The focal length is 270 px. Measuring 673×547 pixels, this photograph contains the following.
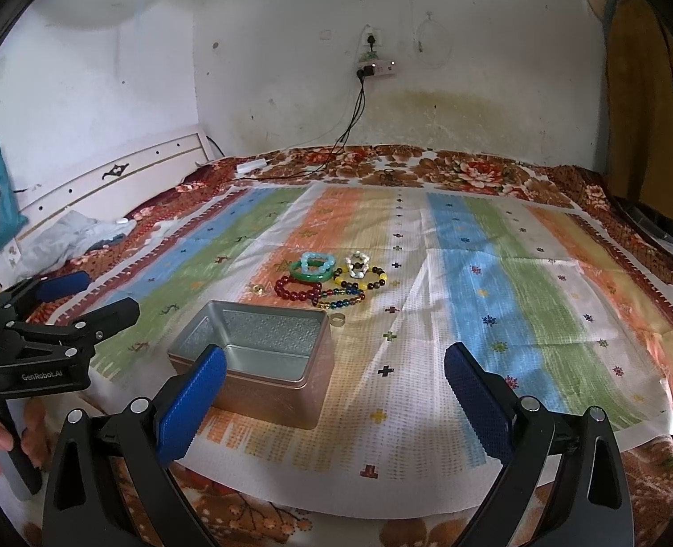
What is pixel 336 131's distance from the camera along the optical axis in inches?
44.07

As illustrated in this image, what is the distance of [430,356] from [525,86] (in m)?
1.226

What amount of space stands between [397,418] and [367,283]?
0.232m

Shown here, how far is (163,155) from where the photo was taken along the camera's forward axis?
101.9 centimetres

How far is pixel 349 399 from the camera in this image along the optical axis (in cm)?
24.3

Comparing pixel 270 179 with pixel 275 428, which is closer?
pixel 275 428

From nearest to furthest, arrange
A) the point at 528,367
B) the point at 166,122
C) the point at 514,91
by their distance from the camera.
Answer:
the point at 528,367
the point at 514,91
the point at 166,122

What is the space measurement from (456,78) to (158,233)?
1.243 meters

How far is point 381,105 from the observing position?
3.294 feet

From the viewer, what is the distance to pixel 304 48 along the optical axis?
0.917 m

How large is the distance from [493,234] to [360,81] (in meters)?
0.882

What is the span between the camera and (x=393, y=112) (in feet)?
3.313

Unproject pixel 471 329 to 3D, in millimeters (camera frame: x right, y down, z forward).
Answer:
(174, 72, 319)

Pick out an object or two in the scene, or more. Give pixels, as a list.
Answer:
- silver ring (338, 320)

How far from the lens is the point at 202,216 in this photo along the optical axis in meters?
0.738

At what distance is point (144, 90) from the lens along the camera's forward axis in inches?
32.35

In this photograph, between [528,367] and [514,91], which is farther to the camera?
[514,91]

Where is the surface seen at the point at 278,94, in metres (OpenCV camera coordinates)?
(-0.277, -0.846, 1.077)
